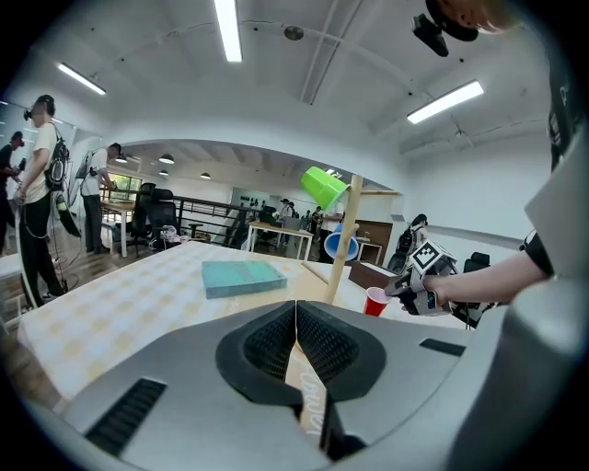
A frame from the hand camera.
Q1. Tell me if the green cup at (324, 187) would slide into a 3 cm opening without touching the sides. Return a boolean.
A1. false

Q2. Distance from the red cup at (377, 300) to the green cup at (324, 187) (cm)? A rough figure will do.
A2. Just about 36 cm.

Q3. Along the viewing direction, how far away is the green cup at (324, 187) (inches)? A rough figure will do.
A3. Maybe 9 in.

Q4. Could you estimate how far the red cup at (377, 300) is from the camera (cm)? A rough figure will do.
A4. Its depth is about 35 cm.

